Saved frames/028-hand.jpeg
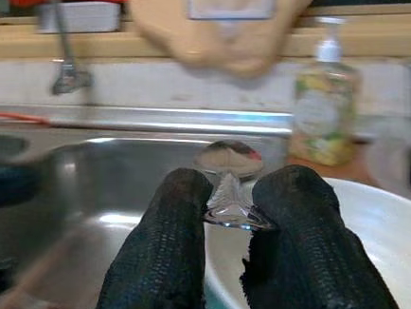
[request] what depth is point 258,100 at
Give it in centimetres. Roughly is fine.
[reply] 64 centimeters
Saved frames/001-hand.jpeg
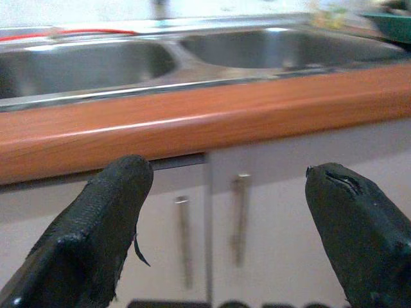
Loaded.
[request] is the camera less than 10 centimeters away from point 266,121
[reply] no
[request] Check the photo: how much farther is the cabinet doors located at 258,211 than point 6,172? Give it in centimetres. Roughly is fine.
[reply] 13 centimeters
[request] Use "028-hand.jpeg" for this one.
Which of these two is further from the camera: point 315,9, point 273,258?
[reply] point 315,9
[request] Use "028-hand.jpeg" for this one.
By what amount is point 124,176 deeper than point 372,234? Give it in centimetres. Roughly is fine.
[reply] 36 centimeters
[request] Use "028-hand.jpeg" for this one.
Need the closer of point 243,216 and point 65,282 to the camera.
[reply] point 243,216
